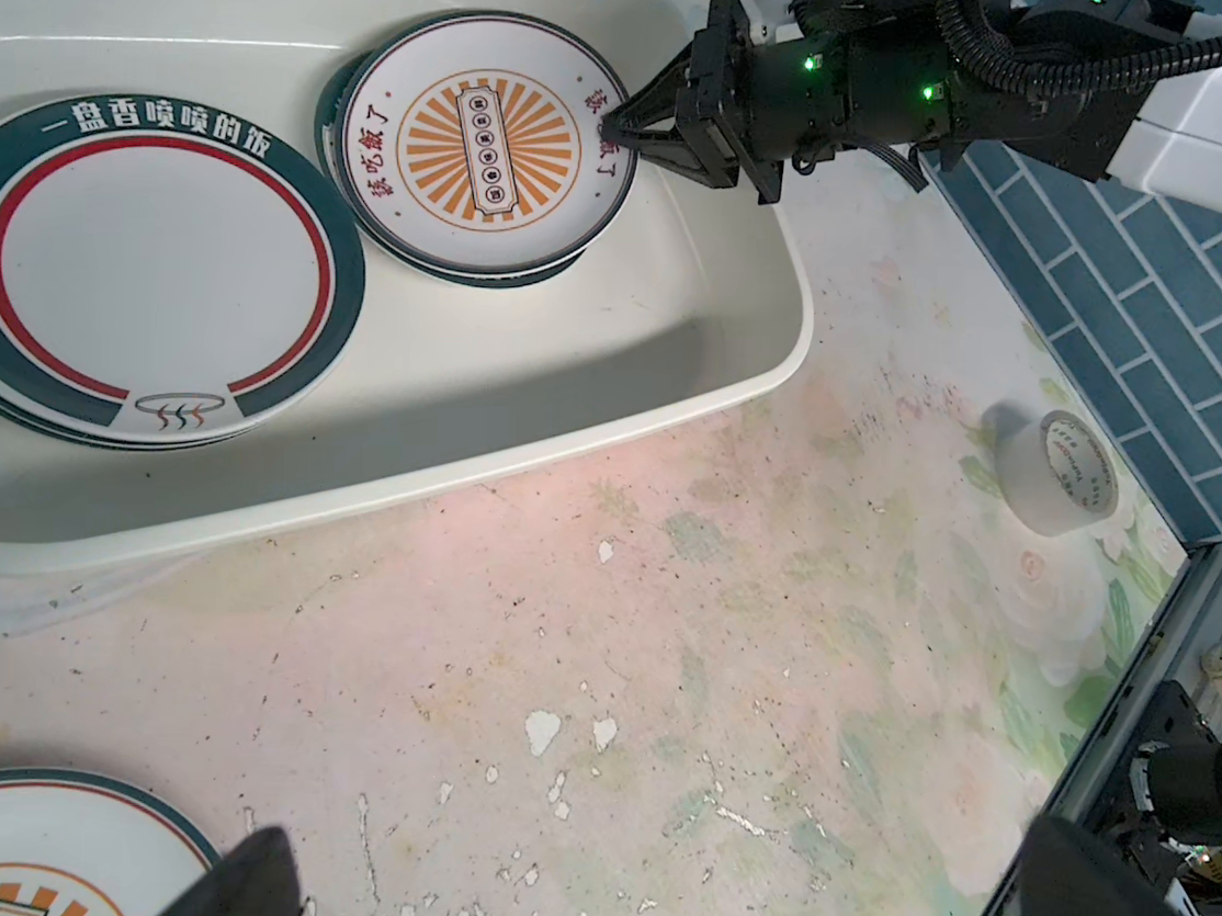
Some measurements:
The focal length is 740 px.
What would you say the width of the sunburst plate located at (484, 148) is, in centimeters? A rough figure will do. 19 centimeters
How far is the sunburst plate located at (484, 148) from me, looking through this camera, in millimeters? 466 millimeters
